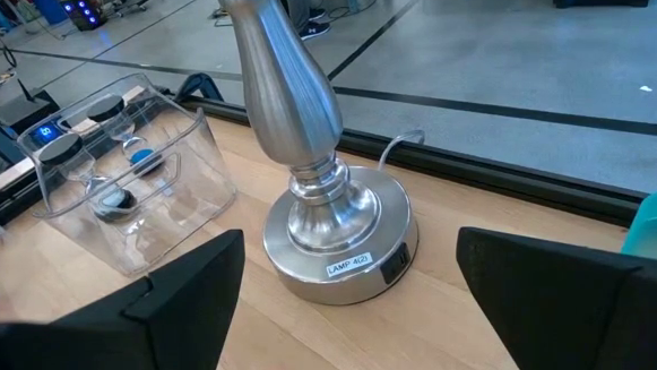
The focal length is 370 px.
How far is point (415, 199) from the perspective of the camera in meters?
0.343

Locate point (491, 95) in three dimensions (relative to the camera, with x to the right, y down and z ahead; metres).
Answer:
(0.813, -0.446, 1.841)

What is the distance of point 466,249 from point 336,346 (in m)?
0.191

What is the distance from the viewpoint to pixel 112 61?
4022 mm

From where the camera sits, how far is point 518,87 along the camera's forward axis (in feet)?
6.025

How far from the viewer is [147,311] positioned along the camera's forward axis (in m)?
0.060

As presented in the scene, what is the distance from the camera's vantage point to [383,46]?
2566 mm

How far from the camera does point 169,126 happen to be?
51.1cm

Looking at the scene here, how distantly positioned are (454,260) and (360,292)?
3.08 inches

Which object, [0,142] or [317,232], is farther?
[0,142]

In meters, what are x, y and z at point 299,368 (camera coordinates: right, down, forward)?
(-0.021, 0.130, 0.259)

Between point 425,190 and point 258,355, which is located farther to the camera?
point 425,190

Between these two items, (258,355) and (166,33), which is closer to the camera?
(258,355)

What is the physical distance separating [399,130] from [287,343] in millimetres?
1646

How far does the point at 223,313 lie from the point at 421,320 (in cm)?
20.4

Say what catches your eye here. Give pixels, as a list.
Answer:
- clear plastic tray (131, 185)

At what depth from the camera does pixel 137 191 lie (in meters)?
0.327

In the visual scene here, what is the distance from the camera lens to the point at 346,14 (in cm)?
324.1
